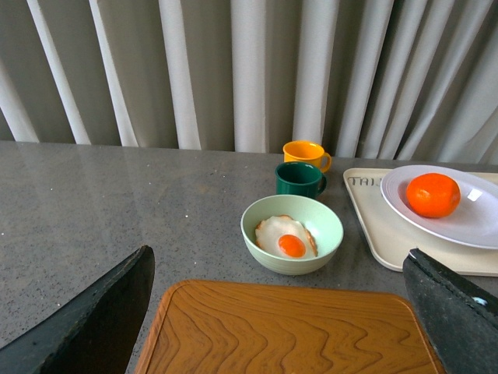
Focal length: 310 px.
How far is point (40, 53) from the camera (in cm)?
64.0
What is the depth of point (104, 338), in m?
0.072
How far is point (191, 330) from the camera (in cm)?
31.5
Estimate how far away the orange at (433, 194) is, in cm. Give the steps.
Actual size ≈ 7.2 cm
Edges: (433, 173), (433, 218)
Size in the image = 218 − 173 = 45 px
Depth = focal length × actual size ÷ size in the image = 310 × 7.2 ÷ 45 = 49.6 cm
